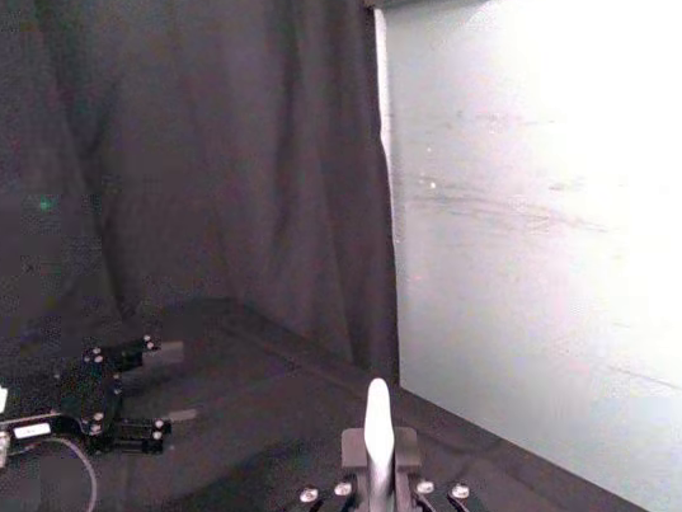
* **spatial distance the spoon at (377, 452) to the spot at pixel (28, 485):** 19 in
* **the spoon at (377, 452) range from camera:** 6 in
* **nearer of the spot at pixel (615, 282) and the spot at pixel (310, 292):** The spot at pixel (615, 282)
* **the spot at pixel (448, 254) distance from viewpoint:** 34 in
* **d(the spot at pixel (423, 505), the spot at pixel (448, 254)):** 30 in
* **true distance the spot at pixel (252, 259) to the spot at pixel (310, 292):** 5 in
* **the spot at pixel (28, 485) distance from lens:** 18 in
* **depth excess of the spot at pixel (290, 188) over the spot at pixel (423, 505):** 31 in
